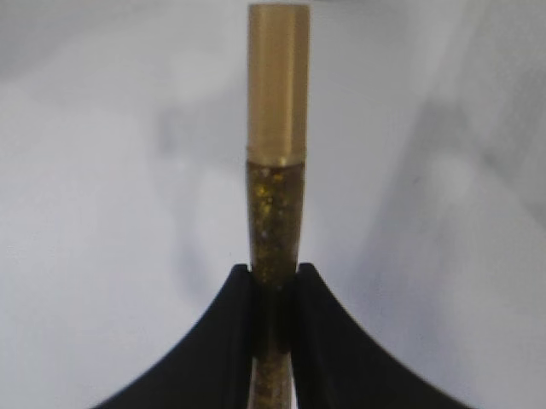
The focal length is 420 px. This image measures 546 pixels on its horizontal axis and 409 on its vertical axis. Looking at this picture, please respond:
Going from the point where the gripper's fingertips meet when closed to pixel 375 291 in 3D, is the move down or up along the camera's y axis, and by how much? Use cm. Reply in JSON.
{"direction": "down", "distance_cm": 2.9}

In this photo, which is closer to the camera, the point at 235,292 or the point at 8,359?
the point at 235,292

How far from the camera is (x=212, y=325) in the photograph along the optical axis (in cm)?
8.4

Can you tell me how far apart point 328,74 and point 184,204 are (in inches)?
3.97

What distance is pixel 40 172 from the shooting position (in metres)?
0.223

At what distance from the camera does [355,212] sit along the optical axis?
0.723 ft

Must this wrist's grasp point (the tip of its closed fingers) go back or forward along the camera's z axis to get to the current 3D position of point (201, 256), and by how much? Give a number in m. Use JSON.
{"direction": "forward", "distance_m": 0.103}

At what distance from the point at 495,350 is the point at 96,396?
214 mm

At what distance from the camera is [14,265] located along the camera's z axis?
0.227 m

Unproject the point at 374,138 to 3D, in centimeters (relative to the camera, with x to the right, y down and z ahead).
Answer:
(5.2, -2.6, 21.8)

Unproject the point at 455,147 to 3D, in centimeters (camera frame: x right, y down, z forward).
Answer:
(9.3, -2.1, 21.7)

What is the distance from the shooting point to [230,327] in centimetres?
8.4

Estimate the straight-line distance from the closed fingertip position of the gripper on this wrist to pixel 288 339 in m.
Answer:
0.018

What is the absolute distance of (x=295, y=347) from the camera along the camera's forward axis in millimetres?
107

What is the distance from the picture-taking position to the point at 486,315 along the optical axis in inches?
8.75

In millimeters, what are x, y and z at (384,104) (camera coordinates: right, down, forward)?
(56, -44, 216)

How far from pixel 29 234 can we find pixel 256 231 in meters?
0.177

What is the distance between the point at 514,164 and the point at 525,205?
2.2cm

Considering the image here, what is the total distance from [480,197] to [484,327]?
0.227 feet

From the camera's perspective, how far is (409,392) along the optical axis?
63 mm

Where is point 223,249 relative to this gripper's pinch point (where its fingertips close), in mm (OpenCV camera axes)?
(-27, 7, 102)

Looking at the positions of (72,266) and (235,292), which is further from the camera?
(72,266)

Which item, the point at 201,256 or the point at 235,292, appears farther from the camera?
the point at 201,256

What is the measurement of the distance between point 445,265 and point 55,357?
215 millimetres

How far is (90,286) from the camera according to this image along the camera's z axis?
22.6 cm
